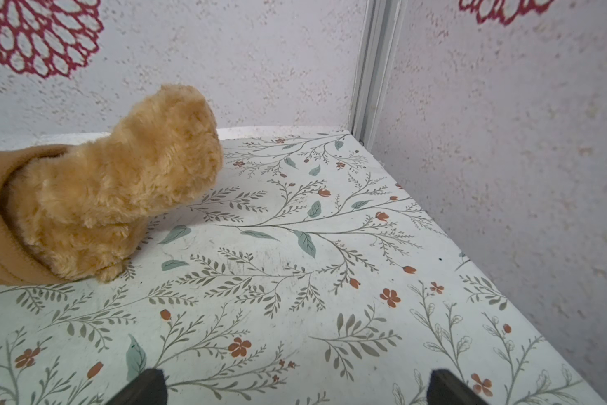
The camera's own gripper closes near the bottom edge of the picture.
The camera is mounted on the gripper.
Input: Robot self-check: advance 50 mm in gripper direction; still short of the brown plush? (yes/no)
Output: Yes
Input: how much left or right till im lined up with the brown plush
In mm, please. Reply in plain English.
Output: Best guess: 168 mm to the left.
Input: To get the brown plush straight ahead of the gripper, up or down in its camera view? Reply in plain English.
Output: It has to go up to point at the brown plush.
